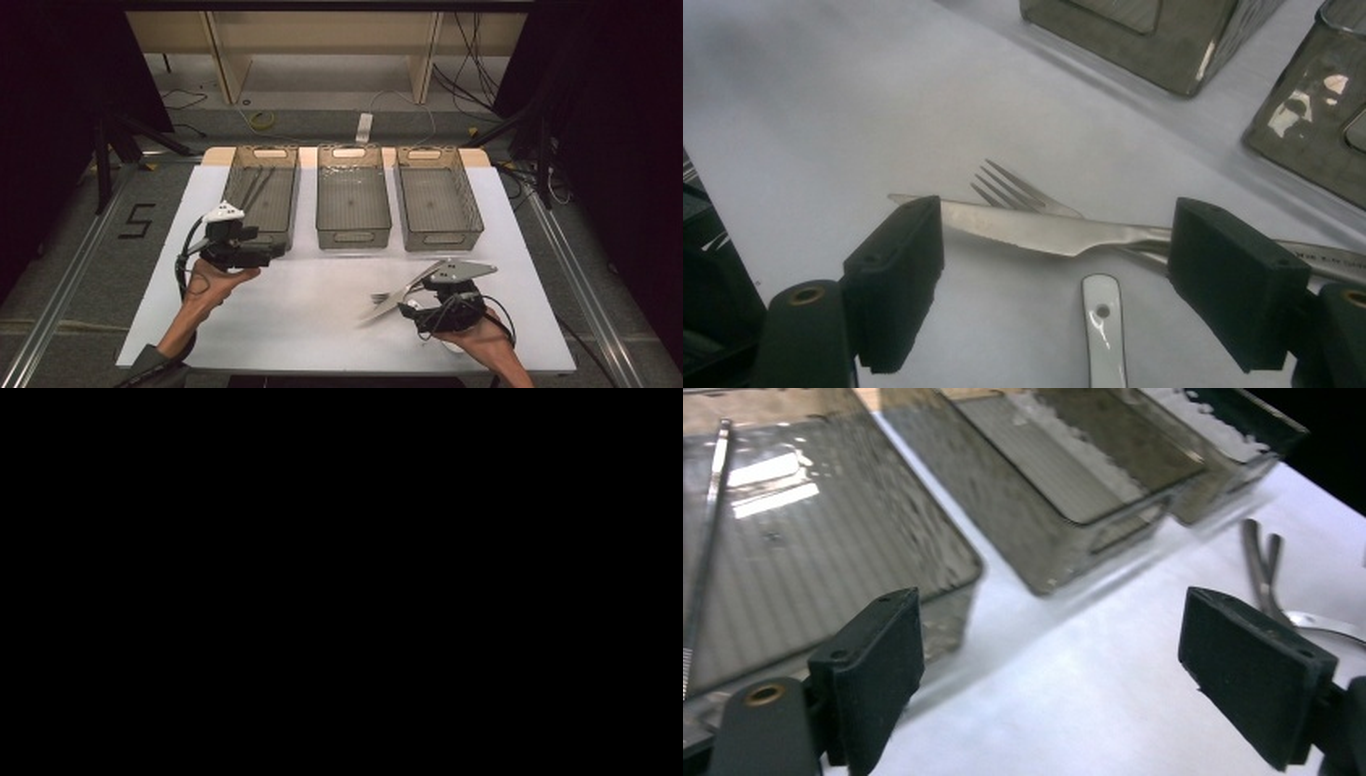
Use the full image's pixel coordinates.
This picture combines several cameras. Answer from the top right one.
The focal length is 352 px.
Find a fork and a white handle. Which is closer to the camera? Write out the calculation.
Fork: pixel (1013, 190), depth ≈ 19.9 cm
White handle: pixel (1102, 322), depth ≈ 14.9 cm
Compare the depths: 14.9 < 19.9
Closer: white handle
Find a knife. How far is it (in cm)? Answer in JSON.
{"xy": [1038, 231], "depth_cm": 16.7}
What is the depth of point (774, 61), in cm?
27.9
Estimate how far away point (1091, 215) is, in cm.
18.6
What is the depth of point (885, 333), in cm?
6.8
